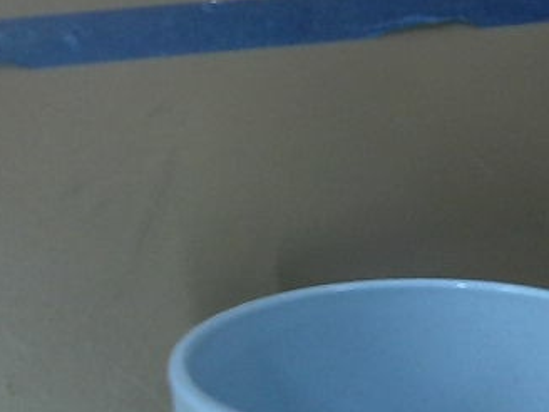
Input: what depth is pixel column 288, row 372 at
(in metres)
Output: Roughly 0.152 m
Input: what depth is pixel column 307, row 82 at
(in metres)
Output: Roughly 0.159 m
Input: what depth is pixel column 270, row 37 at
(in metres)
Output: Roughly 0.159 m
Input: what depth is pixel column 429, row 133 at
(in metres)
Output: Roughly 0.160 m
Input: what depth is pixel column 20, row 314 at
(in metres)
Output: Roughly 0.162 m
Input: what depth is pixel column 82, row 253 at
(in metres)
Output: Roughly 0.161 m
